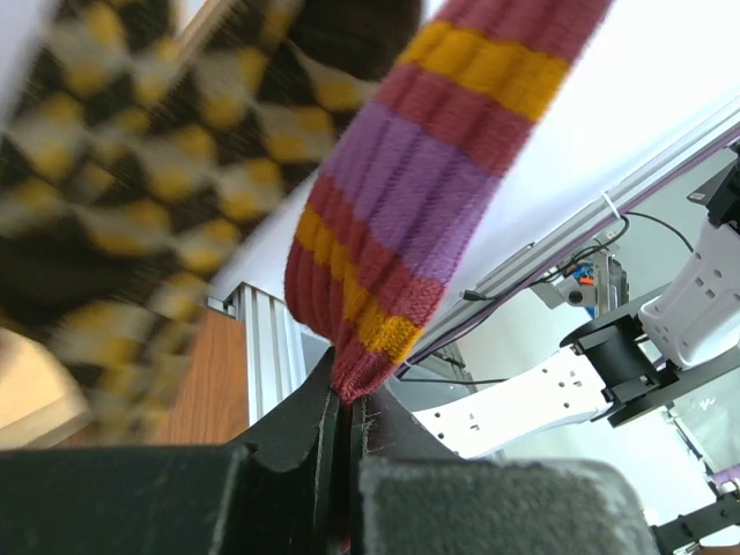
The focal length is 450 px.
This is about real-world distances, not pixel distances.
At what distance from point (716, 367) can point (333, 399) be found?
41.6 centimetres

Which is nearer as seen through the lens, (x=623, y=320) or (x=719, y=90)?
(x=623, y=320)

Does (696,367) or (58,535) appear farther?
(696,367)

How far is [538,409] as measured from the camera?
390 mm

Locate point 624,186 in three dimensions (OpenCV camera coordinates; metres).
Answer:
(0.333, -0.127, 0.601)

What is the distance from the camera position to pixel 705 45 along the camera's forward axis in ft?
1.630

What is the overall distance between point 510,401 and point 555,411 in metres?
0.039

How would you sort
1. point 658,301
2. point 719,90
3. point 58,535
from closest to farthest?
point 58,535 < point 658,301 < point 719,90

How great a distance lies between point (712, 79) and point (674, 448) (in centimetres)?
195.9

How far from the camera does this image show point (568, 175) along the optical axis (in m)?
0.588

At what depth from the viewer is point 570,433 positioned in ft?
6.664

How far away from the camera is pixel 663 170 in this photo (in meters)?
0.581

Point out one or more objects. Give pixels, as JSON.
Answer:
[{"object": "striped sock", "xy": [405, 197]}]

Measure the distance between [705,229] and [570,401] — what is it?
184 millimetres

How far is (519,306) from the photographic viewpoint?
7.268 ft

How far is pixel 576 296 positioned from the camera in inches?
30.52

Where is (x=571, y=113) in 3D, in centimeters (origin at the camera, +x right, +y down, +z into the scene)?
(22.7, -19.6, 52.3)

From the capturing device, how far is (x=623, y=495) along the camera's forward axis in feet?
0.107
